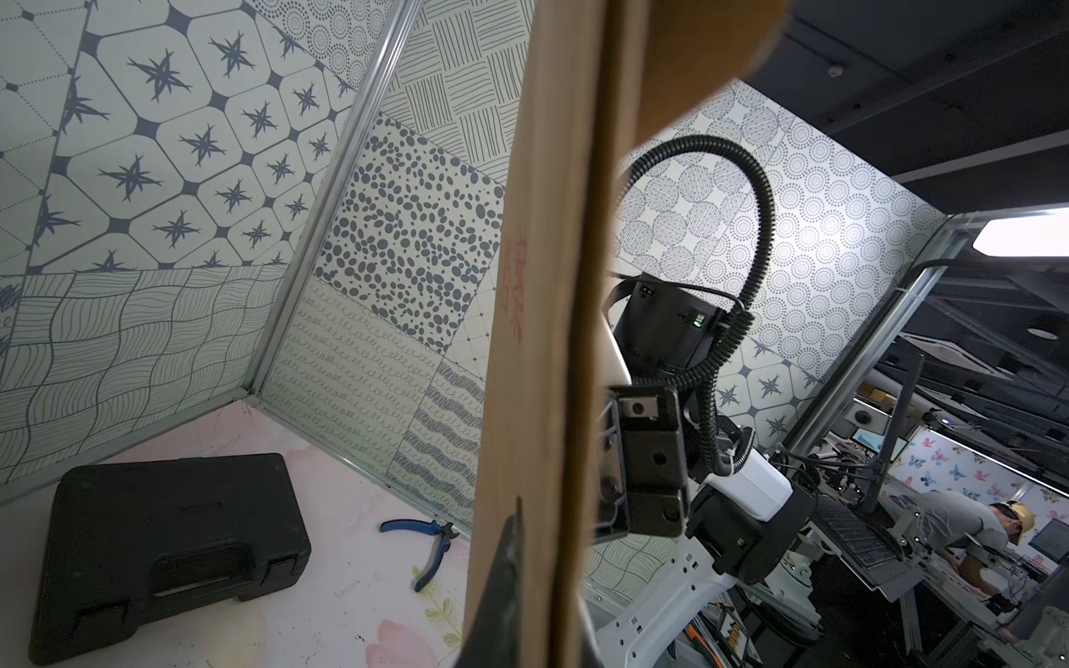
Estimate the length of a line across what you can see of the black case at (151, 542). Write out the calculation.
True size: about 18.8 cm
Opposite edges: (126, 464), (174, 614)
Size in pixels = sqrt((174 - 126)^2 + (614 - 464)^2) = 157 px
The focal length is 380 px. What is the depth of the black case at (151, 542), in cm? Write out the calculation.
Distance from the camera = focal length * true size / size in pixels = 380 * 18.8 / 157 = 45.5 cm
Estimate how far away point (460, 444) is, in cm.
81.2
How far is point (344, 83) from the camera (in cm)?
65.3
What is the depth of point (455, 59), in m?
0.69
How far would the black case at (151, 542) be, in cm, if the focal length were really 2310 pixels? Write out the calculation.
Distance from the camera = focal length * true size / size in pixels = 2310 * 18.8 / 157 = 276.6 cm
